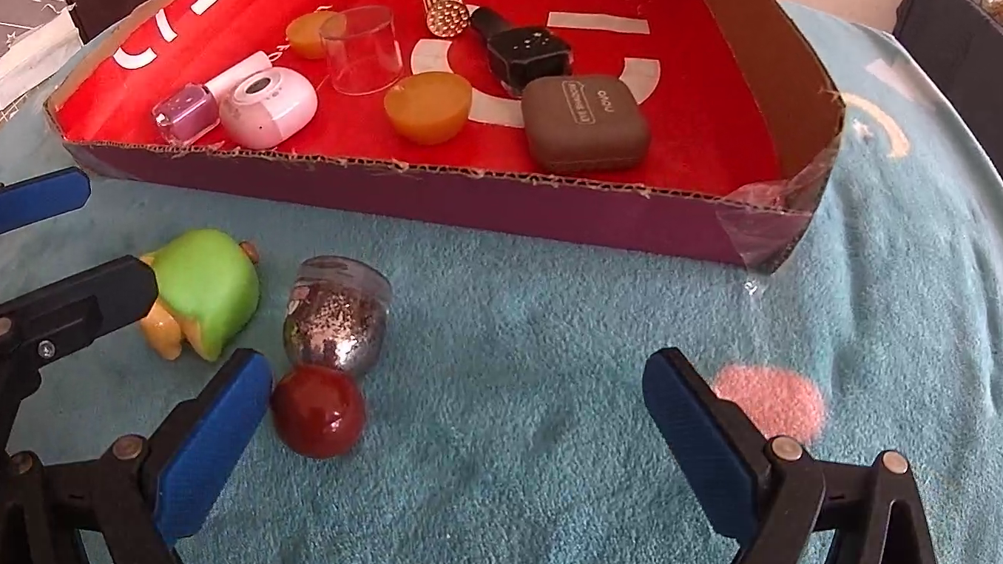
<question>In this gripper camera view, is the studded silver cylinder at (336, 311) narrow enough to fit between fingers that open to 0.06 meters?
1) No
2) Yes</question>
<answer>2</answer>
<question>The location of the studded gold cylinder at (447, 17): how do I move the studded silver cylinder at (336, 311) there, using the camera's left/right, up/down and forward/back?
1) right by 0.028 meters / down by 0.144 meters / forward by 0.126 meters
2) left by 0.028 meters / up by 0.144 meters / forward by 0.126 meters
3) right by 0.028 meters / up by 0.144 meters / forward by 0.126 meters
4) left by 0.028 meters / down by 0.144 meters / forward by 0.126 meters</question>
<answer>3</answer>
